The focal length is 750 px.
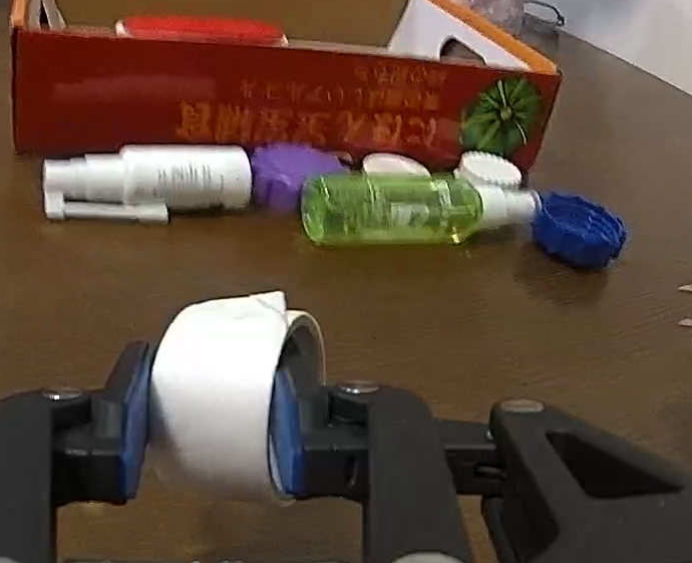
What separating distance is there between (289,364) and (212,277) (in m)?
0.180

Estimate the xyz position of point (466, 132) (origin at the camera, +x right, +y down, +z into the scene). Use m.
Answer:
(0.075, -0.088, 0.446)

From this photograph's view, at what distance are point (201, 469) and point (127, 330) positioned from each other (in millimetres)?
151

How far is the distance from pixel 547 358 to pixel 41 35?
27.8cm

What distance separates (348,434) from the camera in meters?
0.110

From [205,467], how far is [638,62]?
0.903 metres

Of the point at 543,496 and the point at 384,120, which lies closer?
the point at 543,496

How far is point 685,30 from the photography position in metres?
0.806

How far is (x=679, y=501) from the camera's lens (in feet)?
0.246

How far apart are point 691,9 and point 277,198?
0.679 meters

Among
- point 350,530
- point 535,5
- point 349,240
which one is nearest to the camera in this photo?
point 350,530

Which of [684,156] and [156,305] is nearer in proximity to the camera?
[156,305]

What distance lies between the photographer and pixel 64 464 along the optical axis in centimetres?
9.7

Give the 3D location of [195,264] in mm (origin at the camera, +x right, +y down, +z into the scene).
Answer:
(-64, -7, 316)

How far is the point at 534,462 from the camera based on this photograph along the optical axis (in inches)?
3.57

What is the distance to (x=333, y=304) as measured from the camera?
0.315 m

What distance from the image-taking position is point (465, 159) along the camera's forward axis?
1.447ft

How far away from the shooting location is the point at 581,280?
377mm

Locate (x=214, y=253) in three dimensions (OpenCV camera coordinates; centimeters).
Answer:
(-5.8, -1.2, 32.8)

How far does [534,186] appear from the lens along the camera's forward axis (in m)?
0.471

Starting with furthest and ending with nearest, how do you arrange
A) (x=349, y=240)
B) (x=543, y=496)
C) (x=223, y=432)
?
(x=349, y=240) > (x=223, y=432) > (x=543, y=496)

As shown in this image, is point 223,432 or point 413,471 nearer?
point 413,471
